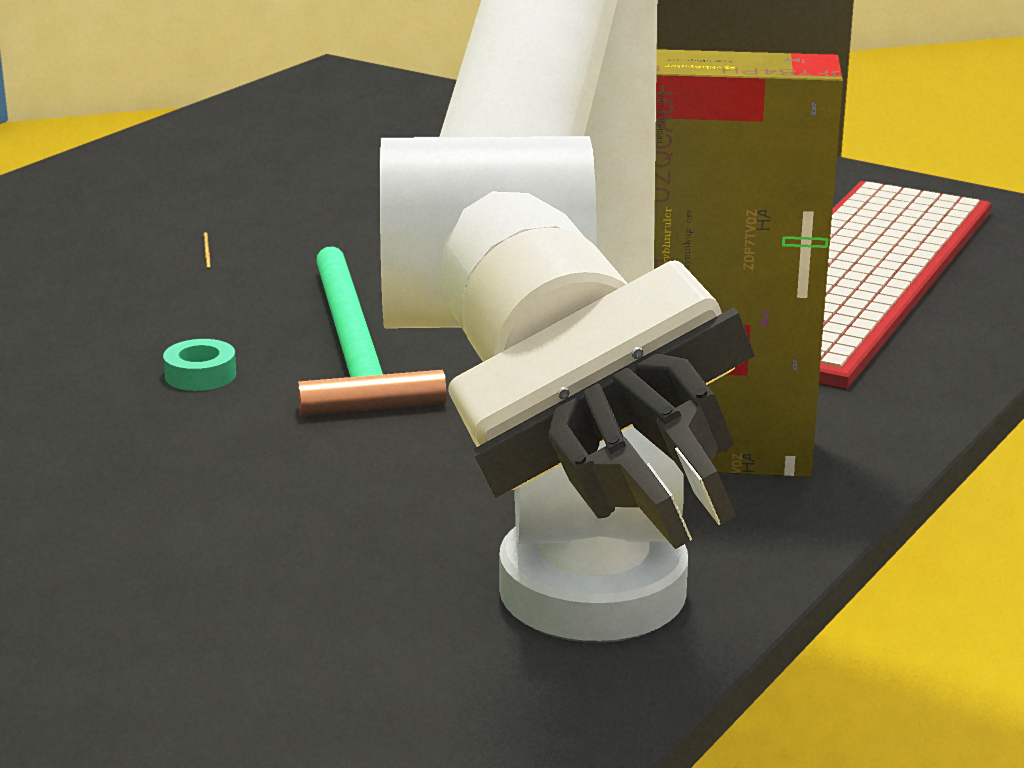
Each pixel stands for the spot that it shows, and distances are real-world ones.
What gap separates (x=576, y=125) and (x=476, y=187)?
89mm

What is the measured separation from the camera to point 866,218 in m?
1.808

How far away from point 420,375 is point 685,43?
126.2 cm

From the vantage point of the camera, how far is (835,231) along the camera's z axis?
1.778m

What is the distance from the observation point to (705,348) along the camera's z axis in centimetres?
78.9

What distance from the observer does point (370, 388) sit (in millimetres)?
1467

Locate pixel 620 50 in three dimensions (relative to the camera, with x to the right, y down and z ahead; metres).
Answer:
(0.062, -0.190, 1.114)

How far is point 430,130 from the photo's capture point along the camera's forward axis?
209.1 cm

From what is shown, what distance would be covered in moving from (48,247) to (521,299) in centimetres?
106.4

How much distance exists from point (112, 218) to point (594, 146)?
841mm

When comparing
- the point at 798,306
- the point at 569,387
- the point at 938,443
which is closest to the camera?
the point at 569,387

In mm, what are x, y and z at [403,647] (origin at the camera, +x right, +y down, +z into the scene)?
(-66, 161, 1191)

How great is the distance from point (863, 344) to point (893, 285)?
4.85 inches

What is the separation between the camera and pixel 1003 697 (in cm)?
249.0

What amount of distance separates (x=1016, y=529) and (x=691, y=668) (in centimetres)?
182.2

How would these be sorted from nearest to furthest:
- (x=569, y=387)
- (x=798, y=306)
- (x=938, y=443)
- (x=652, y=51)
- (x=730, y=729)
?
(x=569, y=387) < (x=652, y=51) < (x=798, y=306) < (x=938, y=443) < (x=730, y=729)

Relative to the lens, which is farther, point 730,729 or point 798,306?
point 730,729

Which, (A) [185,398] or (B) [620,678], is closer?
(B) [620,678]

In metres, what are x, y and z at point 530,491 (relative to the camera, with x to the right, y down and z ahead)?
(0.011, 0.064, 1.162)

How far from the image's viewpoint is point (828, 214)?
51.27 inches

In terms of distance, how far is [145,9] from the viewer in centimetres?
457.8

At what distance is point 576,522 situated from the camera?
1.174m

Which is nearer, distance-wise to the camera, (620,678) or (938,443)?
(620,678)
